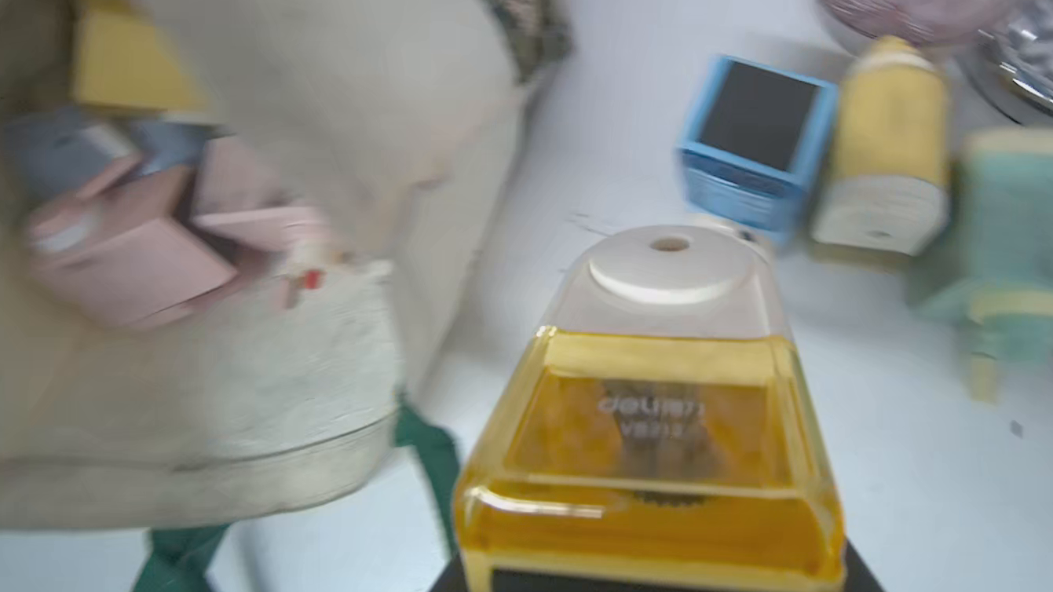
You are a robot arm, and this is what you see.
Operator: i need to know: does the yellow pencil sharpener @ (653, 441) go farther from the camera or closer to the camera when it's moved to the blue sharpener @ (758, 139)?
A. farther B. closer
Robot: A.
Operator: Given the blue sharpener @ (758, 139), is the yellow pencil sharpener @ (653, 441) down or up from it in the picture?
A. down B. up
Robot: A.
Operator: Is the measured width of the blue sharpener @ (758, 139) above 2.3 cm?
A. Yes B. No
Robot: A.
